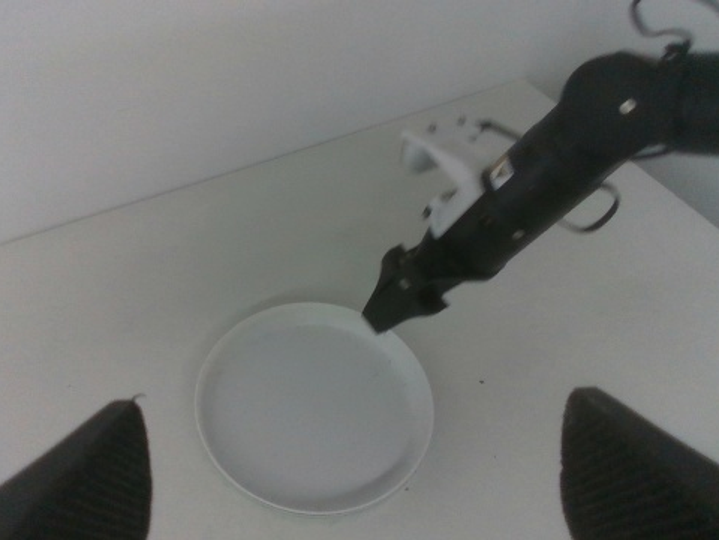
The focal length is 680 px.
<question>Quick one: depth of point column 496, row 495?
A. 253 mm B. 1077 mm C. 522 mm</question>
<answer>C. 522 mm</answer>
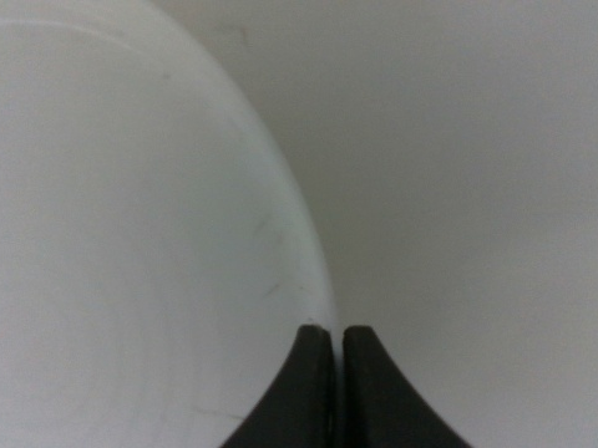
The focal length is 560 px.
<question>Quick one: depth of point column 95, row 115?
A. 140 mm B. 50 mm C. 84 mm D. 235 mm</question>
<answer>A. 140 mm</answer>
